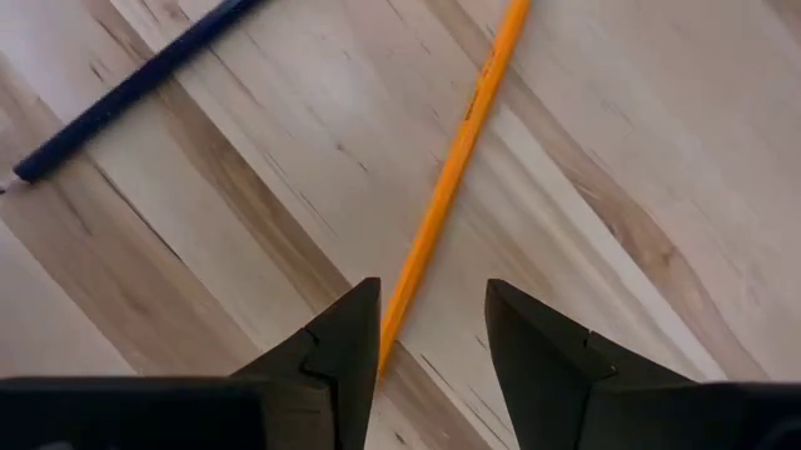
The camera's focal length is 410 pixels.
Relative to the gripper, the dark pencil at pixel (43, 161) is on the left.
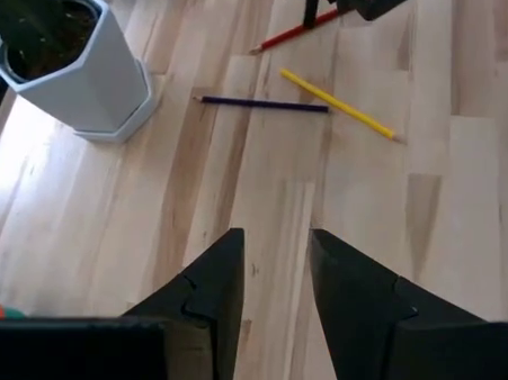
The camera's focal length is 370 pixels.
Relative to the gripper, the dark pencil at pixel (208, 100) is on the left.
